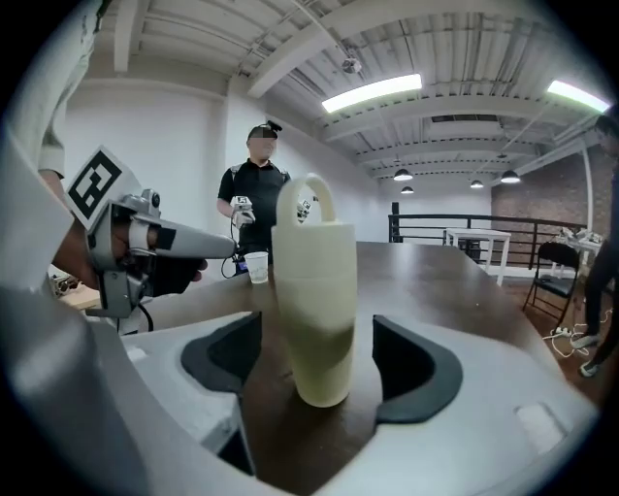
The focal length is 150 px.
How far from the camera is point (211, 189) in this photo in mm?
1355

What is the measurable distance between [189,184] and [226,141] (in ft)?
1.906

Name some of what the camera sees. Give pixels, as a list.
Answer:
- cream bottle (314, 312)

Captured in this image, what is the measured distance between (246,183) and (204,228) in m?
0.912

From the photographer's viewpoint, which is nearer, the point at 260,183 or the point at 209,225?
the point at 260,183

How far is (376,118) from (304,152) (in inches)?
56.36

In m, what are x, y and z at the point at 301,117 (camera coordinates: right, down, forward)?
(-0.162, -2.302, 2.084)

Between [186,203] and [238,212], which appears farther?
[186,203]

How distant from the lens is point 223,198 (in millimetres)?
836

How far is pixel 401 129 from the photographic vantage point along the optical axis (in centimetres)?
233.0

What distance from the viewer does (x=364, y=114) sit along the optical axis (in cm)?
197.8

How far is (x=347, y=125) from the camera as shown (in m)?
2.234

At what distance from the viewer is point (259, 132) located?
72.9cm

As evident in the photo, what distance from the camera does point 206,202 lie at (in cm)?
133.5

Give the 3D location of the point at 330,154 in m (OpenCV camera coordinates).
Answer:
(0.445, -2.036, 2.854)

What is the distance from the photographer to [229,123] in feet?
3.836

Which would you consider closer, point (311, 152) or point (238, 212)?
point (238, 212)

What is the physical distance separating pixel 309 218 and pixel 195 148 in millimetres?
1944
